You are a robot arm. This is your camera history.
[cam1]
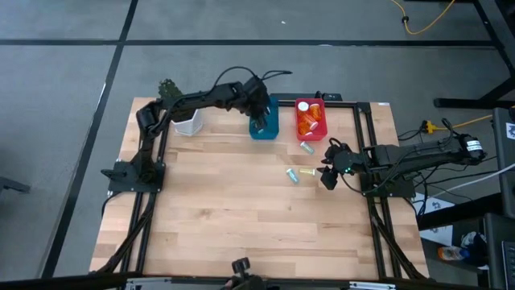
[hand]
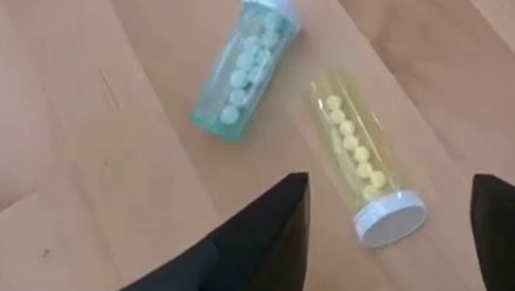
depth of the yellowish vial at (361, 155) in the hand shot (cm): 20.0
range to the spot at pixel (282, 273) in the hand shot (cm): 8.1
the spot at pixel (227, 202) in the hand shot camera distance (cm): 21.3
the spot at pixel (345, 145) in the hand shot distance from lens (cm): 20.3
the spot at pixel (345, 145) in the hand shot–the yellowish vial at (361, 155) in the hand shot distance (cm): 0.8
